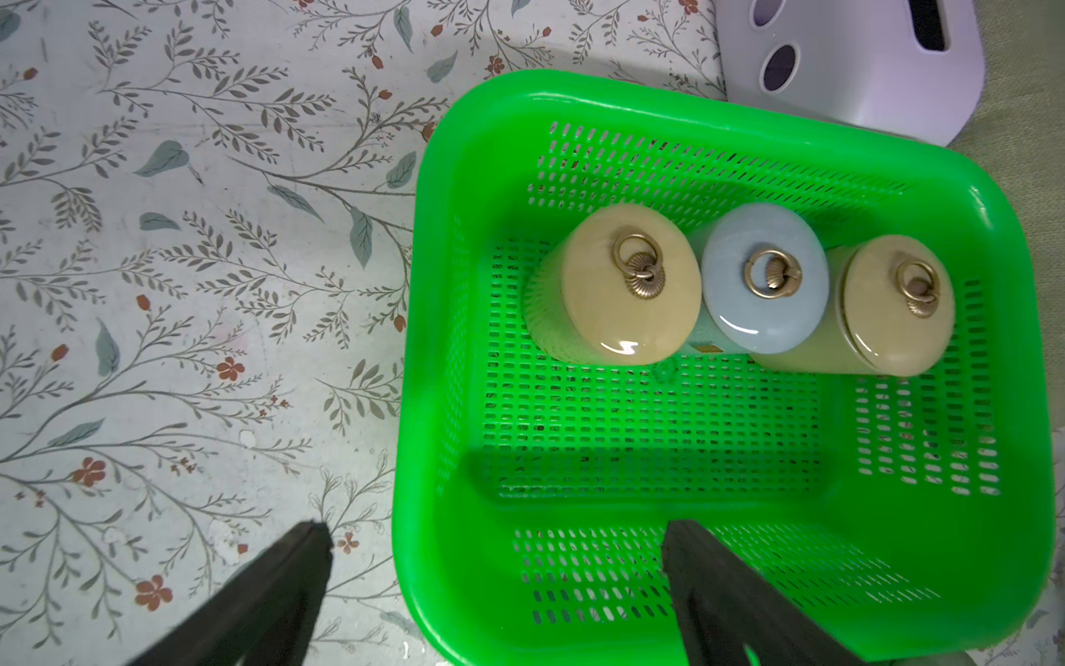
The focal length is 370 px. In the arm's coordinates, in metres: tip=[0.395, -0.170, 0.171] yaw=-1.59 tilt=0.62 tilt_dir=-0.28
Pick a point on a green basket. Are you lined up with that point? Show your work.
Green basket: pixel (874, 489)
Spot straight below the gripper: (465, 443)
Offset right in the picture ≈ 0.308 m
Offset up in the picture ≈ -0.039 m
Picture right, in the arm's axes = (cos(yaw), sin(yaw)) = (cos(-1.59), sin(-1.59)) = (-0.019, -1.000)
Picture up, in the arm's axes = (-sin(yaw), cos(yaw)) = (1.000, -0.019)
Move = offset right * picture right + offset up * picture up = 0.308 * (-0.019, -1.000) + (-0.039) * (1.000, -0.019) = (-0.045, -0.307) m
Goal = tip + move = (0.395, -0.170) + (-0.045, -0.307) = (0.350, -0.477) m
Distance to move = sqrt((-0.045)^2 + (-0.307)^2) = 0.310 m
Lined up (within 0.02 m)? 0.310 >= 0.02, so no
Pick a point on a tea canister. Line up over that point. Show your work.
Tea canister: pixel (612, 292)
Spot straight below the gripper: (465, 443)
Offset right in the picture ≈ 0.064 m
Offset up in the picture ≈ 0.077 m
Picture right, in the arm's axes = (cos(yaw), sin(yaw)) = (cos(-1.59), sin(-1.59)) = (-0.019, -1.000)
Picture up, in the arm's axes = (-sin(yaw), cos(yaw)) = (1.000, -0.019)
Move = offset right * picture right + offset up * picture up = 0.064 * (-0.019, -1.000) + 0.077 * (1.000, -0.019) = (0.076, -0.065) m
Goal = tip + move = (0.395, -0.170) + (0.076, -0.065) = (0.471, -0.235) m
Distance to move = sqrt(0.076^2 + (-0.065)^2) = 0.100 m
Lined up to begin with (within 0.02 m)? 0.100 >= 0.02, so no
